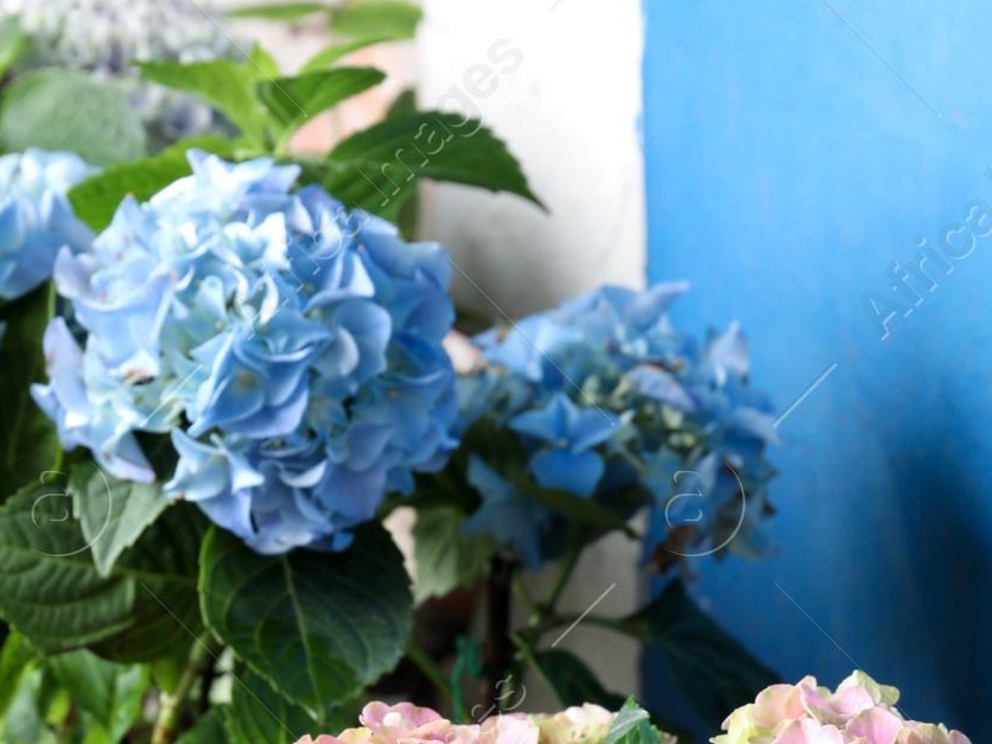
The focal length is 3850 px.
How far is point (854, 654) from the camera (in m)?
1.482
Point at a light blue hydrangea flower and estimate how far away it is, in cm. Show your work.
Location: (258, 354)
Opposite edges: (58, 274), (455, 433)
Span in pixels = √((455 − 58)² + (433 − 274)²) = 428 px
Actual span ≈ 14.5 cm
Distance from the camera = focal length × actual span / span in pixels = 3850 × 14.5 / 428 = 130.4 cm
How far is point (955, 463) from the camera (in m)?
1.388
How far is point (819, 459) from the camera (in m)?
1.487
